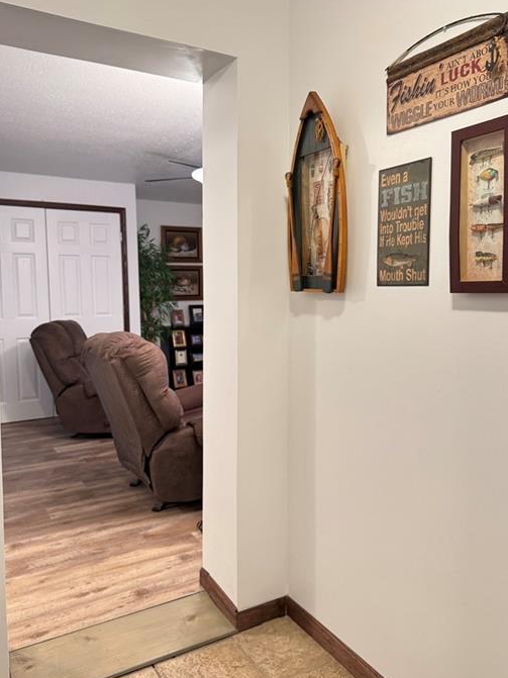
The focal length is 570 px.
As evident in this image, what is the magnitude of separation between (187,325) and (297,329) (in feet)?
16.5

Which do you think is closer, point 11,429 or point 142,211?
point 11,429

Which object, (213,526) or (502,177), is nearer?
(502,177)

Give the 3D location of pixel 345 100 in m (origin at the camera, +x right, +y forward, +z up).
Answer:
(0.30, 1.86, 0.78)

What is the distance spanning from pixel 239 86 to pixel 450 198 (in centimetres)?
97

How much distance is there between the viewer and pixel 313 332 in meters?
2.09

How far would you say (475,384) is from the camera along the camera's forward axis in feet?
4.82

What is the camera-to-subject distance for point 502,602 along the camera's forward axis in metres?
1.43

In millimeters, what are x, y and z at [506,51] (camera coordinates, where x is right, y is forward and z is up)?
(597, 1339, 680)

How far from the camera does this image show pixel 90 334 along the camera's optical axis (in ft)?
18.9

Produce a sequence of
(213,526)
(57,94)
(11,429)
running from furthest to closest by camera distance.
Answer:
(11,429) > (57,94) > (213,526)

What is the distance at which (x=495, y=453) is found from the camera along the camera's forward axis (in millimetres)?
1429

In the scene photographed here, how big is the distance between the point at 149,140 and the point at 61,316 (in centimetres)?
216

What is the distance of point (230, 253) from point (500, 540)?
130cm

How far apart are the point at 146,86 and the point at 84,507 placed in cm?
249

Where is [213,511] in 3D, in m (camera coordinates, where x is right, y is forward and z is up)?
(-0.17, 2.37, -0.71)

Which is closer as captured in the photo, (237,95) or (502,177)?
(502,177)

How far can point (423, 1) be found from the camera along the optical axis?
1561 millimetres

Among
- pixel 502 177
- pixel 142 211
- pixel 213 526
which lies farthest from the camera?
pixel 142 211

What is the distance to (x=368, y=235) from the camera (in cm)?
181

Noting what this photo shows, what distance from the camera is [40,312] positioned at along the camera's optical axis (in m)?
5.56

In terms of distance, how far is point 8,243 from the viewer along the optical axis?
537cm

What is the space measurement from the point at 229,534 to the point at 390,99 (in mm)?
1658
